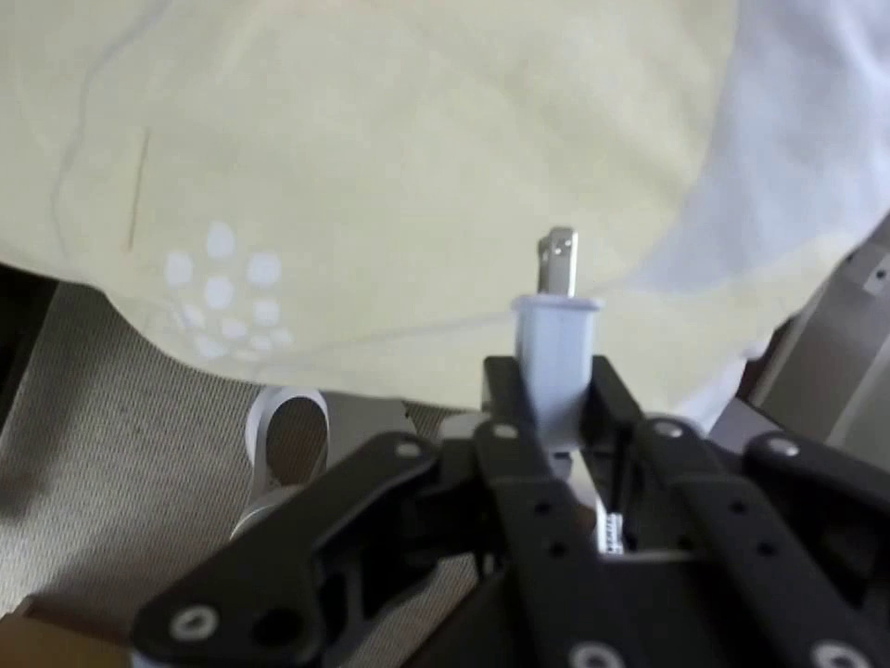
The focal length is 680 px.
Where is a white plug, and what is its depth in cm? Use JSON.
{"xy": [554, 347], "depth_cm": 15.2}
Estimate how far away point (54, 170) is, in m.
0.252
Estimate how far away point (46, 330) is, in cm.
100.4
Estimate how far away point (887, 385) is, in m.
0.734
